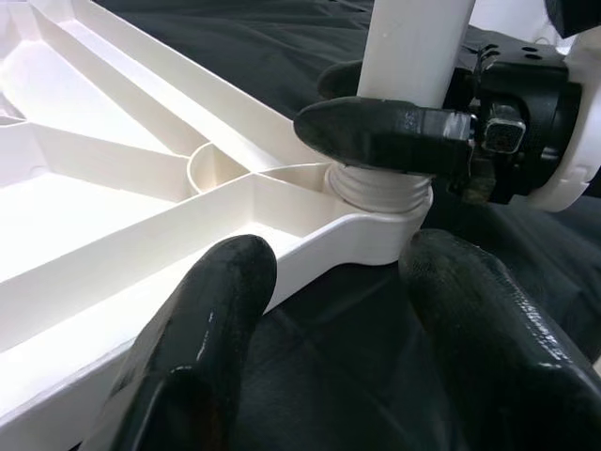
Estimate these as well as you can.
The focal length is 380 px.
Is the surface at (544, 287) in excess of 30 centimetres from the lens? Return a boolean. false
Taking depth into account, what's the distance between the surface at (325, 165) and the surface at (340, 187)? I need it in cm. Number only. 1.9
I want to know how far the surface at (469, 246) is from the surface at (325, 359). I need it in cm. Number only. 7.9
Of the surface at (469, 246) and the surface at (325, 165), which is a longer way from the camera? surface at (325, 165)
